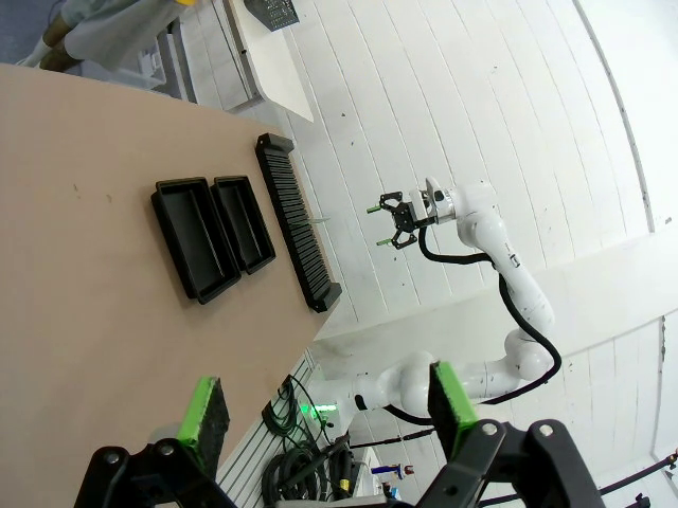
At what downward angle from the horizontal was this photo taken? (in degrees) 15°.
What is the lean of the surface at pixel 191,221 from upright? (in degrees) 88°.
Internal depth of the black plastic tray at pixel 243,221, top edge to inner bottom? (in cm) 2.6 centimetres.
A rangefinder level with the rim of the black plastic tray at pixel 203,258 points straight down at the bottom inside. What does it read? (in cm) 2.6 centimetres.
